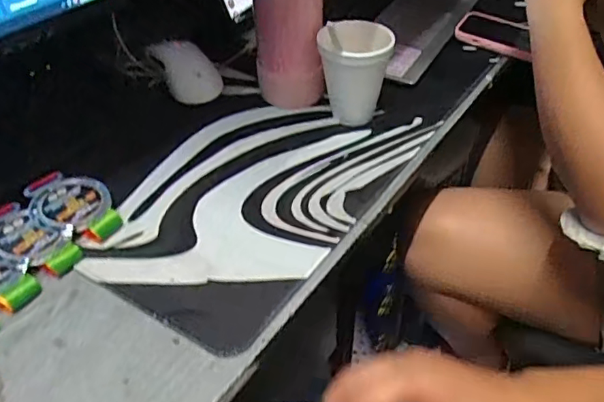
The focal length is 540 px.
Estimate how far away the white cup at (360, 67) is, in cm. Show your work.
Edge pixels: (356, 19), (356, 127)
Actual size ≈ 11.4 cm
Size in pixels = 127 - 19 = 108 px
Distance = focal length * actual size / size in pixels = 540 * 11.4 / 108 = 57.0 cm
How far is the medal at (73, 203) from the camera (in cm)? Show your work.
Edge pixels: (23, 189), (123, 221)
Actual size ≈ 9.1 cm
Size in pixels = sqrt((123 - 23)^2 + (221 - 189)^2) = 105 px
Distance = focal length * actual size / size in pixels = 540 * 9.1 / 105 = 46.8 cm
